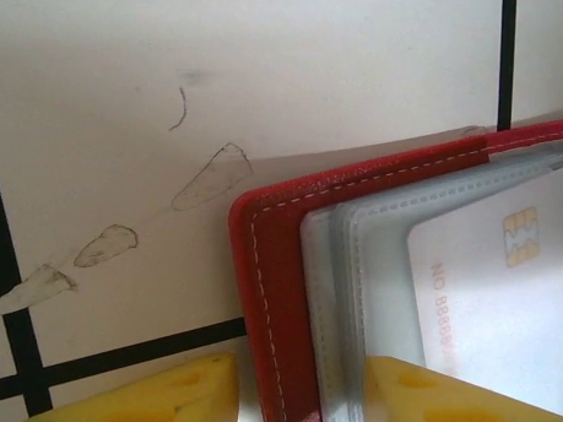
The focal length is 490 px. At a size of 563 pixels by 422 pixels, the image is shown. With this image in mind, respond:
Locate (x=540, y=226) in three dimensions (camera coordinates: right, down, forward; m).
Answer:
(0.055, 0.003, 0.102)

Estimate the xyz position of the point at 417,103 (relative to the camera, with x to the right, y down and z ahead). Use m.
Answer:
(0.027, -0.021, 0.095)

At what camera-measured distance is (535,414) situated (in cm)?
6.6

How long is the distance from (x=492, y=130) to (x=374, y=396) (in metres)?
0.062

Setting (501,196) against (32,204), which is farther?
(501,196)

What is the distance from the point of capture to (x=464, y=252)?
0.096m

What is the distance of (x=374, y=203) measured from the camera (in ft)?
0.288

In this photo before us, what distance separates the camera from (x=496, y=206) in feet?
0.316

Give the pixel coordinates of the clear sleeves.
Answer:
(375,272)

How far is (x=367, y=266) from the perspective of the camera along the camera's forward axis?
8.9 centimetres

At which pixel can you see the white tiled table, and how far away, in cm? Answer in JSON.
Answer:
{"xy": [271, 39], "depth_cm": 8.2}

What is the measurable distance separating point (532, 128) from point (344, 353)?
2.48 inches

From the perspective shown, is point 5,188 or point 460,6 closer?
point 5,188

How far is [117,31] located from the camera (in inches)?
2.89

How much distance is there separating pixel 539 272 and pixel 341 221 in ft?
0.164

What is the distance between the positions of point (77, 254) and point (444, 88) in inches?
2.97

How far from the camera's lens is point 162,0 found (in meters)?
0.075

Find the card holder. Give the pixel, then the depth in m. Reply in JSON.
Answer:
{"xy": [269, 309], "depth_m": 0.087}

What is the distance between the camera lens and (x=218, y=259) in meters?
0.088
